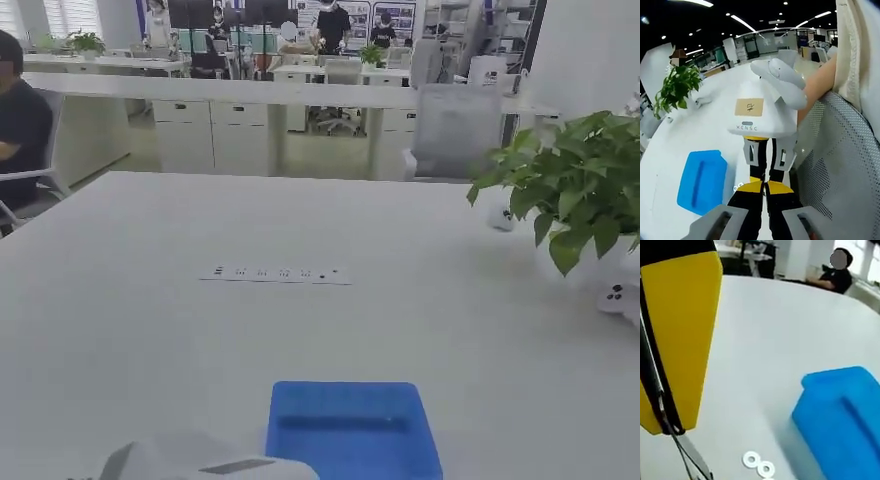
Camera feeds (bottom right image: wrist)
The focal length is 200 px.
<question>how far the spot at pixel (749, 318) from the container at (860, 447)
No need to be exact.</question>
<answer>308 millimetres</answer>
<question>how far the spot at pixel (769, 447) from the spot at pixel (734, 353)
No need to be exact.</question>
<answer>150 millimetres</answer>
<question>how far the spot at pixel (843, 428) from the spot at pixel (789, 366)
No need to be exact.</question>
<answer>120 millimetres</answer>
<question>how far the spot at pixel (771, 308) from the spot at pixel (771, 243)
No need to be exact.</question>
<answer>1614 millimetres</answer>
